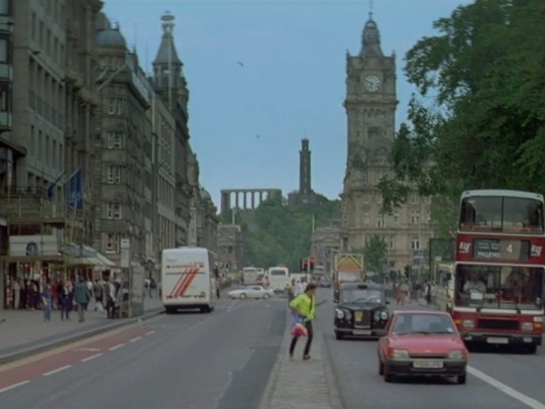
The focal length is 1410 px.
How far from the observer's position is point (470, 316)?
3847cm

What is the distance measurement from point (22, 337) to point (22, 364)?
34.2 feet

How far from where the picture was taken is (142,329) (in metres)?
53.2

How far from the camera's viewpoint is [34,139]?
75512 millimetres

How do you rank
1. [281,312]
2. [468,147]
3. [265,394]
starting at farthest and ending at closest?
1. [281,312]
2. [468,147]
3. [265,394]

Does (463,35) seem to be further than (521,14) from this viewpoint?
Yes

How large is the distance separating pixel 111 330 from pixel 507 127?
16.2 m

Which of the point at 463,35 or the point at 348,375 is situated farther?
the point at 463,35

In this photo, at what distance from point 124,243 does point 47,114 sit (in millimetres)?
23327

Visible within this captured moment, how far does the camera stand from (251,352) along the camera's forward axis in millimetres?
37191

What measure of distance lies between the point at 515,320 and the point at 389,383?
12298 millimetres

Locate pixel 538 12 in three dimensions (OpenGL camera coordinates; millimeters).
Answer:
(8044, 5800, -42642)

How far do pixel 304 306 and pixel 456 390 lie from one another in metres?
6.65

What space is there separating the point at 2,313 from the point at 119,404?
45854 mm

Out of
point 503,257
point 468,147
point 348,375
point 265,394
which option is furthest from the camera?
point 468,147

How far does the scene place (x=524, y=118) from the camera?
4705 cm

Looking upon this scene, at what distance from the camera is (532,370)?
104ft

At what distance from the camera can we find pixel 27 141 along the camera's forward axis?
240ft

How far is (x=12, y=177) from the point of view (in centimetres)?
7151

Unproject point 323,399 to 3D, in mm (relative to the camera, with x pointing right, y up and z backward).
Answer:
(758, -2896, -20980)

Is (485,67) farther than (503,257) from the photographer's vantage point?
Yes

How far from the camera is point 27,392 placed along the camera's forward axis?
2379 centimetres

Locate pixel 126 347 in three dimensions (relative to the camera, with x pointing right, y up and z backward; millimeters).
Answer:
(-4107, -4036, -39774)
